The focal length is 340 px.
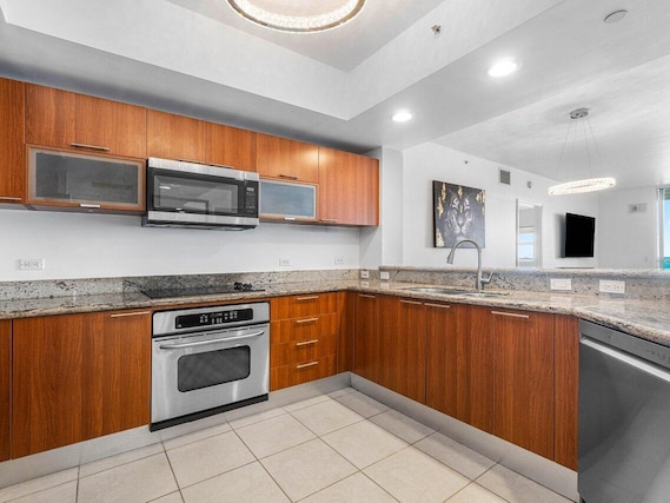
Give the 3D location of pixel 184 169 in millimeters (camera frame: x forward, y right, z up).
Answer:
(2384, -1036, 567)

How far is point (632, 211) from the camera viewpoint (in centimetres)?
715

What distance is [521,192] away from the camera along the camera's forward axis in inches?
217

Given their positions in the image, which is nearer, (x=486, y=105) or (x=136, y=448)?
(x=136, y=448)

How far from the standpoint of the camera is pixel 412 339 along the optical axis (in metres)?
2.38

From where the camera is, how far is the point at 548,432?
5.46 feet

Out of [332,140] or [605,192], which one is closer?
[332,140]

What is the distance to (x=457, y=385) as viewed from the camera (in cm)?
209

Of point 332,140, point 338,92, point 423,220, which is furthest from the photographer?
point 423,220

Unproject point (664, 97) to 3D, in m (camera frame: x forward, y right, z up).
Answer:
(3.15, 3.05, 1.43)

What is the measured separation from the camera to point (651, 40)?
1.76 m

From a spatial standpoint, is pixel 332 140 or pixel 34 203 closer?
pixel 34 203

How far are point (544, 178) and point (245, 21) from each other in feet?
18.7

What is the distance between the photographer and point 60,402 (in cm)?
183

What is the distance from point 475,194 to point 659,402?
3938 millimetres

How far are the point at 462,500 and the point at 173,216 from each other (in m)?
2.31

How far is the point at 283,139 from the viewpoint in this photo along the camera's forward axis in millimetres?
2929

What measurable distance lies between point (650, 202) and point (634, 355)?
7.91m

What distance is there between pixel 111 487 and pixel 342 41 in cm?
298

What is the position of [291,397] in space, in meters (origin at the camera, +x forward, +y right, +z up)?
(2.68, -0.34, -1.13)

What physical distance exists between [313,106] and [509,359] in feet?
7.25

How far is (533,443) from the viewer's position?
67.8 inches

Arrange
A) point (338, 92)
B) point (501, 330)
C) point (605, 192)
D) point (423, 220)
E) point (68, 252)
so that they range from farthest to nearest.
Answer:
point (605, 192)
point (423, 220)
point (338, 92)
point (68, 252)
point (501, 330)
